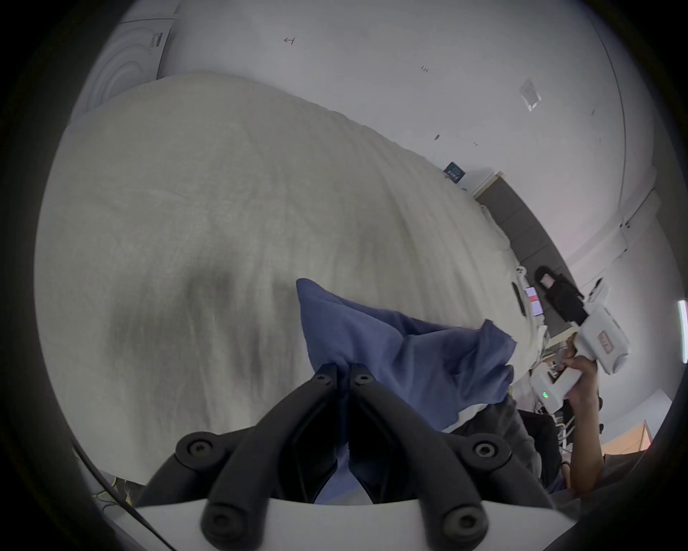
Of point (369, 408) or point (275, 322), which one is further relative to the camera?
point (275, 322)

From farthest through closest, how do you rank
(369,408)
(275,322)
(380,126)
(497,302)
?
(380,126)
(497,302)
(275,322)
(369,408)

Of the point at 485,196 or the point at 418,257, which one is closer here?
the point at 418,257

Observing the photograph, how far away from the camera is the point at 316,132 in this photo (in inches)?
16.73

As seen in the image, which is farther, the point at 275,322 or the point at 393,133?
the point at 393,133

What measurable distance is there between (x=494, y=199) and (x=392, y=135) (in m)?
0.851

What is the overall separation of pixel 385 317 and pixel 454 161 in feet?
4.632

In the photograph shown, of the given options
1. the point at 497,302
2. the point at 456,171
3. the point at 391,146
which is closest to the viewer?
the point at 497,302

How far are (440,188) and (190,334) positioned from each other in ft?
3.100

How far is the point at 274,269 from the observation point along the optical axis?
18.8cm

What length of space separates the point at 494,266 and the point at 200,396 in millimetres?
863

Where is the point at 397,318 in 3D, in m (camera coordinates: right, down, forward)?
(0.059, 0.047, 0.219)

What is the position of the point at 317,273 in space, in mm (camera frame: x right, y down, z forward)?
(-28, -3, 213)

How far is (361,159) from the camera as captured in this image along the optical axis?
0.456 metres

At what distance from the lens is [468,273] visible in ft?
1.455

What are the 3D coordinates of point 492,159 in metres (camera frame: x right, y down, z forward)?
(1.084, -0.861, 1.071)

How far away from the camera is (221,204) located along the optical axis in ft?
0.622

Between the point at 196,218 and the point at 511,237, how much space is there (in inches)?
57.80

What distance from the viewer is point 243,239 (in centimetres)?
18.6

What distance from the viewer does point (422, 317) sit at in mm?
269

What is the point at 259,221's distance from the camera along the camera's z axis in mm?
207

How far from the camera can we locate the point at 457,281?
0.385 meters

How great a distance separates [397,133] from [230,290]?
1213 mm
